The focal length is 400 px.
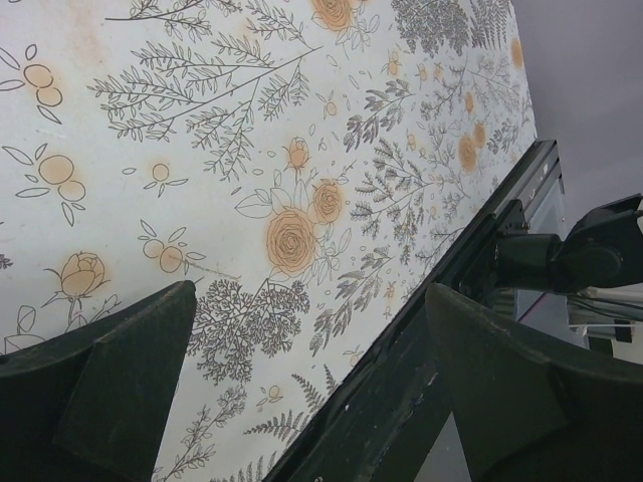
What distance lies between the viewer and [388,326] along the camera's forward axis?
316 mm

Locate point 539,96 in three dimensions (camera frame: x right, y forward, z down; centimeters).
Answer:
(33.9, 58.6, -22.2)

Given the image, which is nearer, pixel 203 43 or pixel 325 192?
pixel 203 43

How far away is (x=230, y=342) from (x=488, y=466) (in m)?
0.147

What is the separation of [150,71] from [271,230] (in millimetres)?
103

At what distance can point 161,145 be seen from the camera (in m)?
0.188

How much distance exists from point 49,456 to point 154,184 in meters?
0.135

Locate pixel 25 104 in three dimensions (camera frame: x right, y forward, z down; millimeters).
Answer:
(-112, 151, -54)

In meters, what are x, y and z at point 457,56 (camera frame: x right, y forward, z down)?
(0.148, 0.401, -0.193)

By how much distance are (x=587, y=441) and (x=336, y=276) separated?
0.212m

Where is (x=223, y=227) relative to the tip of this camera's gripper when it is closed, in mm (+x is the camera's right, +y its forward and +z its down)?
(-47, 62, -27)

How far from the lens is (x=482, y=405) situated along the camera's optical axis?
0.325 feet

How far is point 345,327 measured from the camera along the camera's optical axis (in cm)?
27.9

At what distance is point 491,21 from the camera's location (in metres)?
0.461

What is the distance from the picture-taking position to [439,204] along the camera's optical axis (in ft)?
1.219

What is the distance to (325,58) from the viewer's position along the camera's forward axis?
26.6 cm

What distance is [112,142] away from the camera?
0.173 meters

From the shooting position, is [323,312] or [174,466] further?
[323,312]

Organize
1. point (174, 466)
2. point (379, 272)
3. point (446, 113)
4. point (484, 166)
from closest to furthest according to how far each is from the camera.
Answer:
point (174, 466) < point (379, 272) < point (446, 113) < point (484, 166)

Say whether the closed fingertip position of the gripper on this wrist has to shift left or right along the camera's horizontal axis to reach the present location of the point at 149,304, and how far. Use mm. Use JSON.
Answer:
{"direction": "left", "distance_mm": 47}

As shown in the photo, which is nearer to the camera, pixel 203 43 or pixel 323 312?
pixel 203 43

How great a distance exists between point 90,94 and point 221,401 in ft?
0.527

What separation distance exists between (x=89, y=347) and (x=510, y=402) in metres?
0.092

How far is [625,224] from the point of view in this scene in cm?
34.0

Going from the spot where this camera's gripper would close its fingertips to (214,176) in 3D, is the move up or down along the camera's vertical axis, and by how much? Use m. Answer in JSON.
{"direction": "up", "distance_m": 0.054}

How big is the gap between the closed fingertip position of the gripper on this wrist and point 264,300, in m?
0.087

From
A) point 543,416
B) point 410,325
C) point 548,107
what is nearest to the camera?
point 543,416
